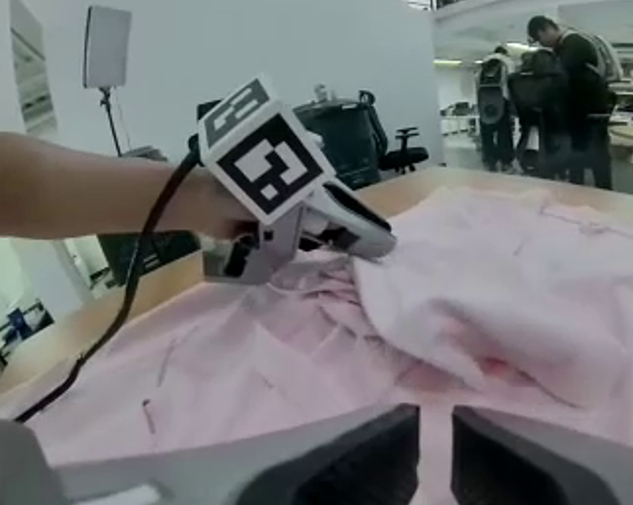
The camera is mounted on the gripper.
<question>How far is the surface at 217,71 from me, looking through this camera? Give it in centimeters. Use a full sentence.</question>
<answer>The camera sees the surface at 217,71 at a depth of 237 cm.</answer>
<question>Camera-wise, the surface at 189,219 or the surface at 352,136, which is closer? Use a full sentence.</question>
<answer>Looking at the surface at 189,219 and the surface at 352,136, the camera sits closer to the surface at 189,219.</answer>
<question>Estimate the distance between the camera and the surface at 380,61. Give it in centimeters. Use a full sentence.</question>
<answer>The estimated depth of the surface at 380,61 from the camera is 298 cm.</answer>
